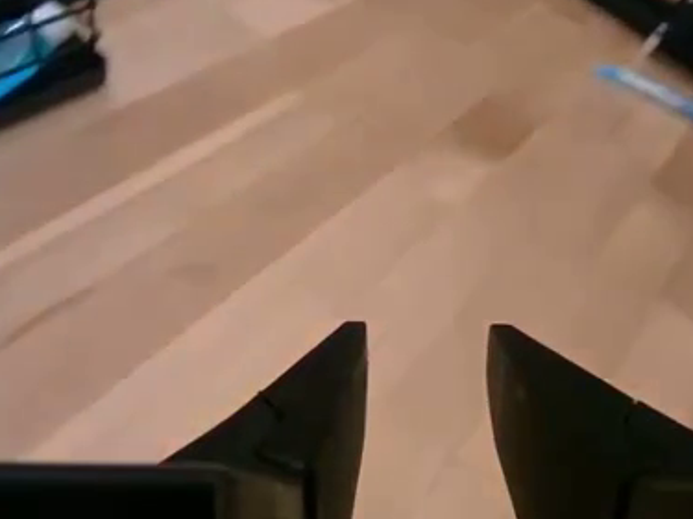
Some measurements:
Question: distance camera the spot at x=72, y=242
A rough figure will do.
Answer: 31 centimetres

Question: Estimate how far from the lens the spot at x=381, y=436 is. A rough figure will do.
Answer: 29 centimetres

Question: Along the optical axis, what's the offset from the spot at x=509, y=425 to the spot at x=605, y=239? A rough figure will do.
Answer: 32 centimetres

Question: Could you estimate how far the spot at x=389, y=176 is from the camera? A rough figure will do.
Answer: 39 centimetres

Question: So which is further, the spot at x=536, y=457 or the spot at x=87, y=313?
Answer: the spot at x=87, y=313

